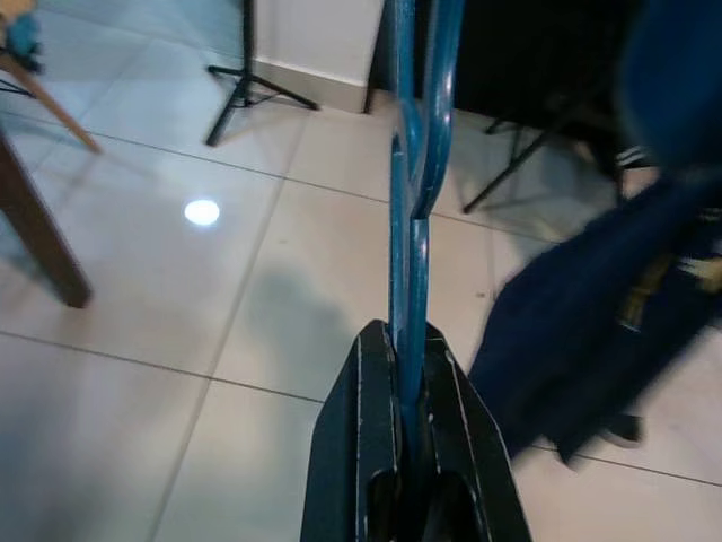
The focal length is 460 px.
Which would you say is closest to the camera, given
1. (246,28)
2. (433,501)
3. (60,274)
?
(433,501)

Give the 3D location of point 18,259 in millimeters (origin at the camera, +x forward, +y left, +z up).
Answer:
(905, 682, 26)

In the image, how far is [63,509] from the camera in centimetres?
74.4

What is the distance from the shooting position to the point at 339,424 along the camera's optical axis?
0.072 metres

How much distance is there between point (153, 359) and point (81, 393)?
0.126 metres

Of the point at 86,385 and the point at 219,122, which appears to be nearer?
the point at 86,385

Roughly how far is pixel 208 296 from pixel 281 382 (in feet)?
0.775

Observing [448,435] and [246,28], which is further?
[246,28]

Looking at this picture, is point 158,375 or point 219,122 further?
point 219,122

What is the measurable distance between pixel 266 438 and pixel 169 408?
0.179 m

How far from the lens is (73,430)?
2.570ft

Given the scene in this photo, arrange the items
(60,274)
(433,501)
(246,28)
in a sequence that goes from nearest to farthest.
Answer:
(433,501) < (60,274) < (246,28)

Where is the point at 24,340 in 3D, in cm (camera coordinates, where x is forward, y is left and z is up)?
(83.0, 61.5, -12.2)

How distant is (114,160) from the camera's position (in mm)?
1094

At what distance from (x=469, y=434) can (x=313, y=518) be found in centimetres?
2.6

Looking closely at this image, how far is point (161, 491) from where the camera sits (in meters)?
0.757

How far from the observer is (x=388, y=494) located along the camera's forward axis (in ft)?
0.210

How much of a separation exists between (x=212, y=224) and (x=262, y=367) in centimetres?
36.6

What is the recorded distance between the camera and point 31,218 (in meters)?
0.710

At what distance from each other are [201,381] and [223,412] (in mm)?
74

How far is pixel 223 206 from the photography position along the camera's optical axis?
109.1cm

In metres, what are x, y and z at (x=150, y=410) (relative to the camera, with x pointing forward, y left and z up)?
(0.812, 0.379, -0.242)

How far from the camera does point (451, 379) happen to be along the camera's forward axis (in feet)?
0.257
